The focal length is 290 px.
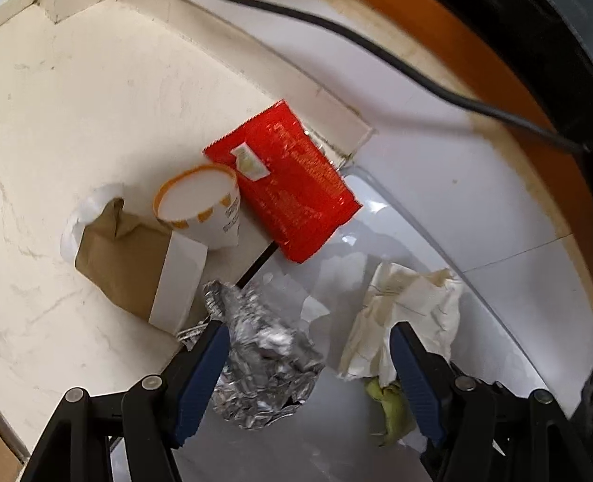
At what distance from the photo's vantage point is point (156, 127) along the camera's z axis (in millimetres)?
187

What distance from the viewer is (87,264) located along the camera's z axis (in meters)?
0.13

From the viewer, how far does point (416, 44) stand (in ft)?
0.44

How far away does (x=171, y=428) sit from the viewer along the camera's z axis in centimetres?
6.1

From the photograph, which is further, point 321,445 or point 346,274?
point 346,274

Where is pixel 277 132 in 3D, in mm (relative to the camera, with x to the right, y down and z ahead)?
(-13, -73, 187)

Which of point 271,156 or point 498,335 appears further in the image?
point 498,335

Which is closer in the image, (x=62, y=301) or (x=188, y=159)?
(x=62, y=301)

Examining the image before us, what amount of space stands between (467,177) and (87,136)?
283 mm

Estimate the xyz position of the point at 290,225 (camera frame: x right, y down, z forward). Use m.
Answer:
(-0.004, -0.010, 0.180)

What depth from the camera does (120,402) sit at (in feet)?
0.23

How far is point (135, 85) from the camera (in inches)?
7.59

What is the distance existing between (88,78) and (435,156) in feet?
0.99

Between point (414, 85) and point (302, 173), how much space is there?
0.10m

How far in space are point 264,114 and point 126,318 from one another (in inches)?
6.24

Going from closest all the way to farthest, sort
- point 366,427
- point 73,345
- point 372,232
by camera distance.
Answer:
point 73,345
point 366,427
point 372,232

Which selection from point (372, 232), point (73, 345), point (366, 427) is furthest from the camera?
point (372, 232)

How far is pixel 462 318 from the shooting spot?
0.23m

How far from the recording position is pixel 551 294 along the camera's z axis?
0.19 metres

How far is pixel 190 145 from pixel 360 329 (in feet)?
0.56

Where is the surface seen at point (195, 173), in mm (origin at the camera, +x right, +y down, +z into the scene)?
(-56, -37, 151)

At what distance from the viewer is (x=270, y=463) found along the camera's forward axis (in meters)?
0.14

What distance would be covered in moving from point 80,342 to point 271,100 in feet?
0.76
